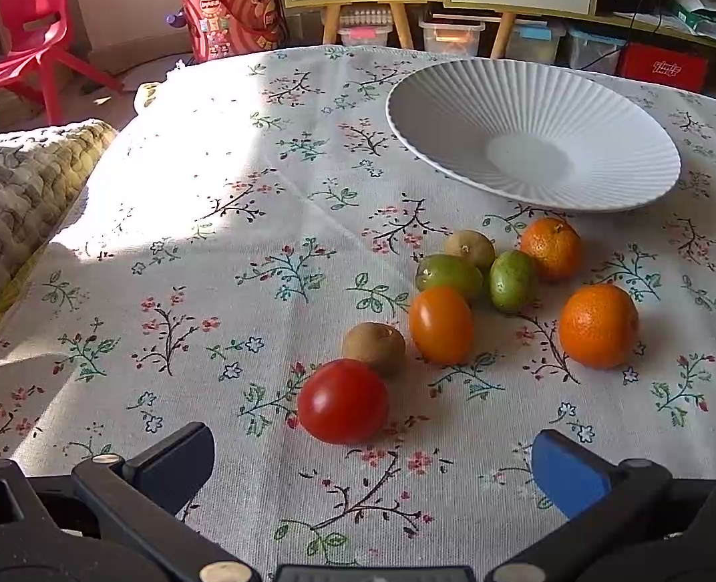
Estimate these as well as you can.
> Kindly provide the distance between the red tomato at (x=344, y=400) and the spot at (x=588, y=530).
0.136 meters
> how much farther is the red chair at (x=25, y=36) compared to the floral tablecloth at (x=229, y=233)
0.780 meters
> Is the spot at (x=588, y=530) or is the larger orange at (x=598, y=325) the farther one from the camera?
the larger orange at (x=598, y=325)
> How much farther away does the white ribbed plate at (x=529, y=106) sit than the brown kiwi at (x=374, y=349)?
0.150 meters
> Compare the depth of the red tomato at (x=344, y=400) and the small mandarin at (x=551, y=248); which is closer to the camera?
the red tomato
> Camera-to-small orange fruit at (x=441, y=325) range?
0.223 meters
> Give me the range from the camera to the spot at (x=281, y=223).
0.309 meters
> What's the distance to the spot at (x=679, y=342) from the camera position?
0.229 meters
